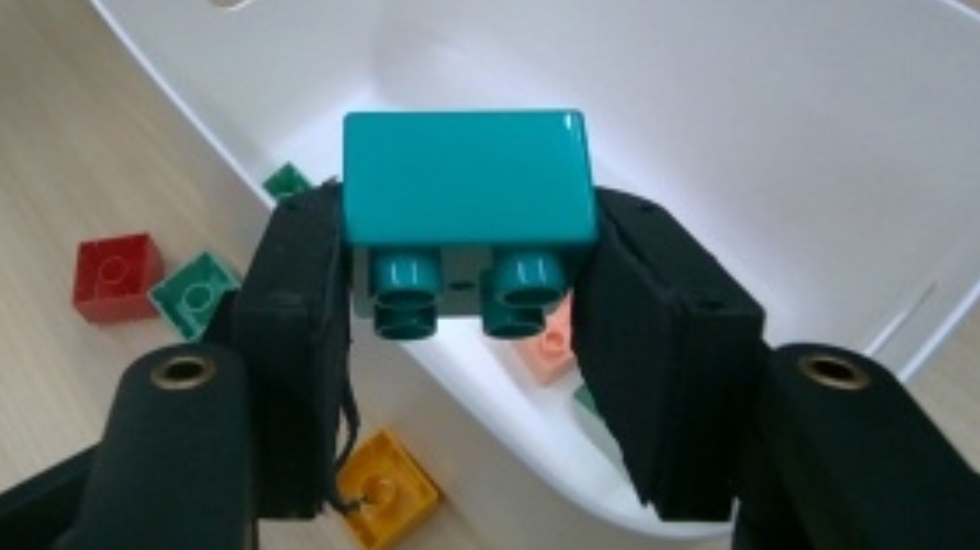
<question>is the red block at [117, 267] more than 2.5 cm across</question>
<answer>Yep</answer>
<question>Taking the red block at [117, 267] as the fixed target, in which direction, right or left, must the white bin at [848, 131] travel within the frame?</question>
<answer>left</answer>
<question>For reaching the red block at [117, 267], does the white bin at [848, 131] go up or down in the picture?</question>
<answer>down</answer>
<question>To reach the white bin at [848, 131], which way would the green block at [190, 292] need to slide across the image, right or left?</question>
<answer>right</answer>
